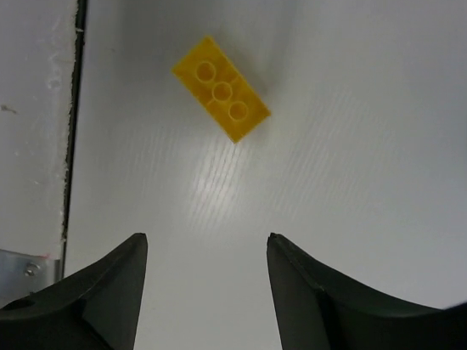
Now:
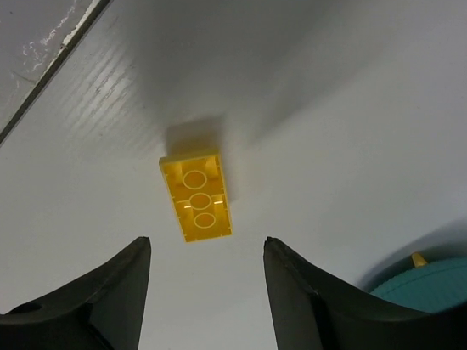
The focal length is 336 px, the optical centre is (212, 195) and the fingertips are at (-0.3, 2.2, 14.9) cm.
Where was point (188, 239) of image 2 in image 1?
[236, 139]
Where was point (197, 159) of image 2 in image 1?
[195, 49]
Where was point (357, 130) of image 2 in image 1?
out of view
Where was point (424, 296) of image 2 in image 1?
out of view
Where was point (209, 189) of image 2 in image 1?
[223, 76]
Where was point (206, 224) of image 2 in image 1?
[242, 115]
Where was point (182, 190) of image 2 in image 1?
[201, 87]
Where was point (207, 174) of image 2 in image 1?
[212, 60]
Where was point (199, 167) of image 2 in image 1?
[202, 56]
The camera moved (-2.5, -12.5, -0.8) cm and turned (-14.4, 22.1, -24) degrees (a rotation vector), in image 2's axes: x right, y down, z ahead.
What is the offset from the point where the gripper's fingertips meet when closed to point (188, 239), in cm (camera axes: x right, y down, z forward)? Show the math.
Same point in image 1: (236, 139)
Lens distortion: small
With the camera's turn undone = (236, 139) rotated by (14.4, -22.1, 24) degrees = (146, 32)
Disparity in y = 32 - 239 = -207 px
Pixels from centre = 32 - 195 = -163 px
Depth = (focal length · move down - pixels from centre · move ahead) / disparity = (336 · (-12.5) - (-163) · (-0.8)) / (-207) = (-4200 - 130.4) / (-207) = -4330.4 / (-207) = 20.9 cm
Right of the camera = (x - centre x) · depth / focal length = (188 - 212) · 20.9 / 336 = -1.5 cm
Down from the camera = (y - centre y) · depth / focal length = (239 - 195) · 20.9 / 336 = 2.7 cm
Offset = (right, down, depth) - fingertips = (-1.5, 2.7, 20.9) - (-0.3, 2.2, 14.9) = (-1.2, 0.5, 6.0) cm
Between the fingers? no
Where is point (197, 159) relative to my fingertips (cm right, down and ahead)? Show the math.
Same point in image 1: (195, 49)
Lens distortion: small
With the camera's turn undone = (195, 49) rotated by (14.4, -22.1, 24) degrees = (145, -102)
Disparity in y = -102 - 159 = -261 px
Pixels from centre = -102 - 195 = -297 px
Depth = (focal length · move down - pixels from centre · move ahead) / disparity = (336 · (-12.5) - (-297) · (-0.8)) / (-261) = (-4200 - 237.6) / (-261) = -4437.6 / (-261) = 17.0 cm
Right of the camera = (x - centre x) · depth / focal length = (197 - 212) · 17.0 / 336 = -0.8 cm
Down from the camera = (y - centre y) · depth / focal length = (159 - 195) · 17.0 / 336 = -1.8 cm
Offset = (right, down, depth) - fingertips = (-0.8, -1.8, 17.0) - (-0.3, 2.2, 14.9) = (-0.5, -4.0, 2.1) cm
Between the fingers? no
